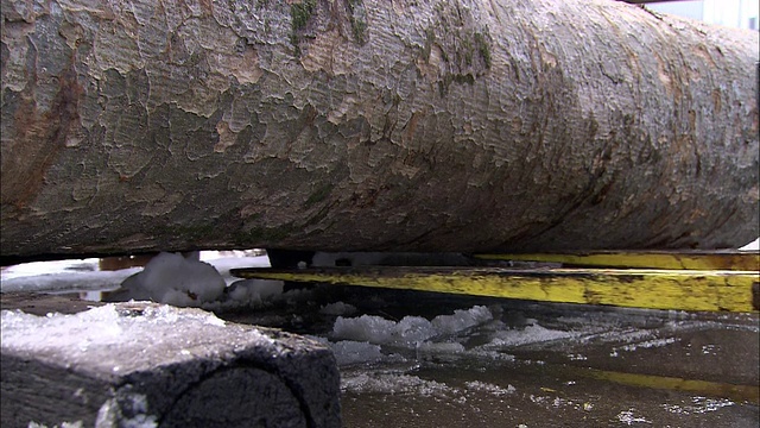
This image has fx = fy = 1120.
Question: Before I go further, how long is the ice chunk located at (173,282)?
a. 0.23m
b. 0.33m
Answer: a.

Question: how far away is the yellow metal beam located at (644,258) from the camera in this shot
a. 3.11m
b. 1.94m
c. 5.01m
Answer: b.

